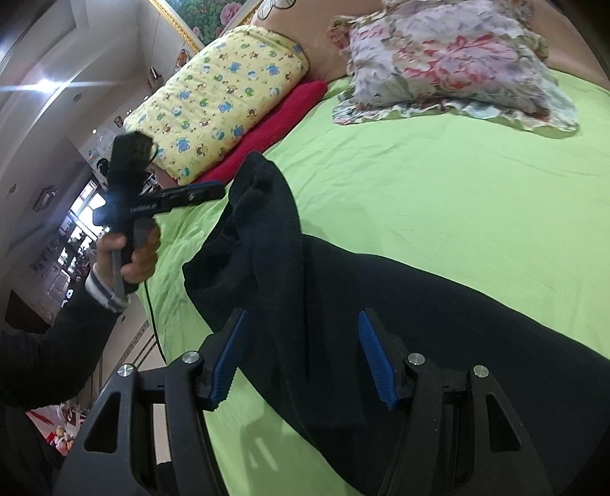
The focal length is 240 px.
**Question:** How far apart, point to point, are the green bed near (439, 183) and the black pants near (382, 305)? Tell me briefly.
**Answer:** About 15.1cm apart.

**Question:** How far apart, point to point, are pixel (208, 319) and pixel (146, 198)? Tell me briefly.
**Answer:** About 15.5cm apart.

**Question:** How far apart, point to point, are pixel (297, 191) and pixel (196, 223)? Tell me briefly.
**Answer:** About 26.0cm apart.

**Question:** How far apart, point to point, are pixel (362, 205) and pixel (443, 241)? Tell me briefly.
**Answer:** About 10.3cm apart.

**Question:** How far away does the black pants near (382, 305) sit from the point where this was shot? Tell me briefly.
**Answer:** The depth is 15.2cm.

**Question:** Can you tell how far the green bed near (439, 183) is from the camera? Tell me briefly.
**Answer:** The camera is 20.8cm from the green bed near (439, 183).

**Question:** which one is more distant pixel (362, 205) or pixel (196, 223)
Tell me briefly.
**Answer:** It's pixel (196, 223).

